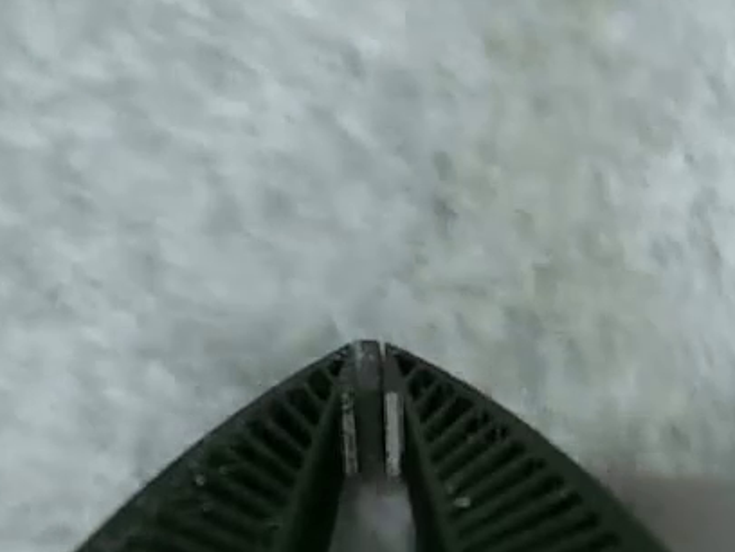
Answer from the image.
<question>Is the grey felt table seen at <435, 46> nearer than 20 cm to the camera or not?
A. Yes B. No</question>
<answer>A</answer>
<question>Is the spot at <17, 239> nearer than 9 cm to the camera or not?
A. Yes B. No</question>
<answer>B</answer>
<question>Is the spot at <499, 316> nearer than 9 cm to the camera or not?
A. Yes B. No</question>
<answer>B</answer>
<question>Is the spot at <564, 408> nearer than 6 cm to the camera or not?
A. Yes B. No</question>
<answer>B</answer>
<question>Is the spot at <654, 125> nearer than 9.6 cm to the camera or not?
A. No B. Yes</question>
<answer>A</answer>
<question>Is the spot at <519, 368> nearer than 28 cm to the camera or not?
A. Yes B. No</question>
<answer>A</answer>
